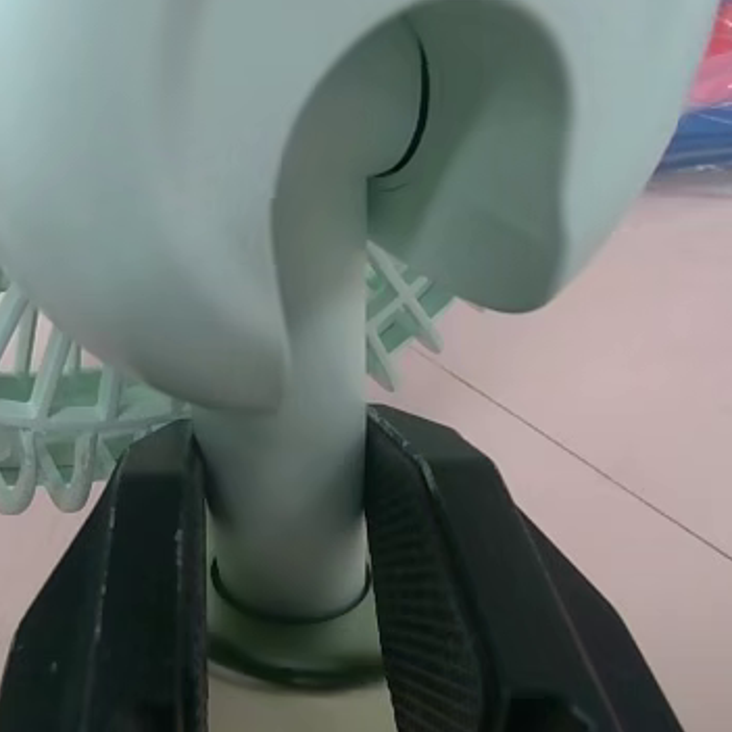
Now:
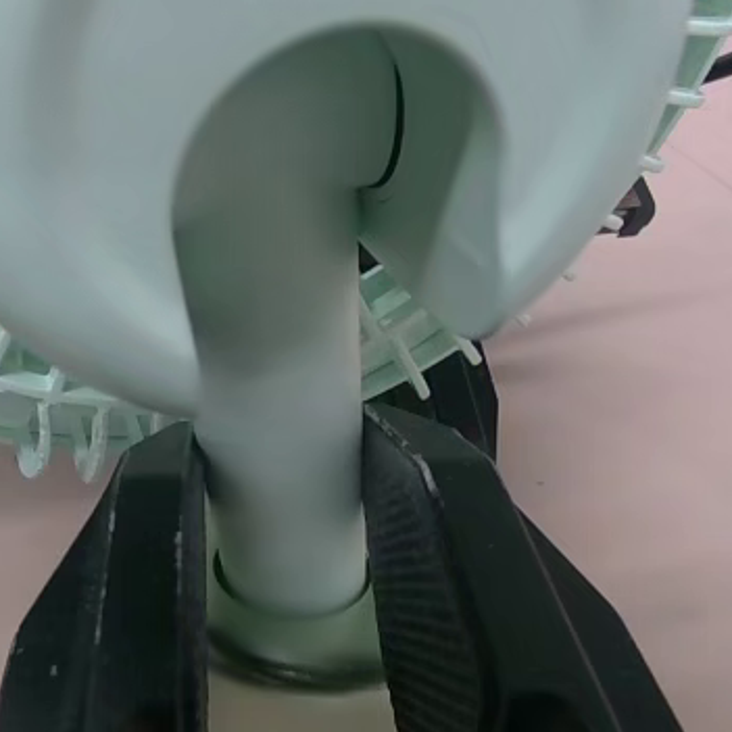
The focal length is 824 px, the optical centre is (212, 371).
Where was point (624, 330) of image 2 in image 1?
hidden
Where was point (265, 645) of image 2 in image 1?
moved
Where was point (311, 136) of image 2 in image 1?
moved
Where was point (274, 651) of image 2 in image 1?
moved
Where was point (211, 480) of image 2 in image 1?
on the gripper
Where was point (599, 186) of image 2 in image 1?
moved
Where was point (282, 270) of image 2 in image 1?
moved
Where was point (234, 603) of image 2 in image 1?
moved
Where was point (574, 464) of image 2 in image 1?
out of view
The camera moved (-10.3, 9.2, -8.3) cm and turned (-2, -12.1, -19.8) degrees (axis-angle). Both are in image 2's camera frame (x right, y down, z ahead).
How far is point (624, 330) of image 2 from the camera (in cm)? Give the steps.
In image 1: hidden, so can't triangulate
Depth by eye ≈ 27.7 cm
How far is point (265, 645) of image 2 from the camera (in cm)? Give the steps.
In image 1: it moved, so can't triangulate
Depth by eye ≈ 10.0 cm
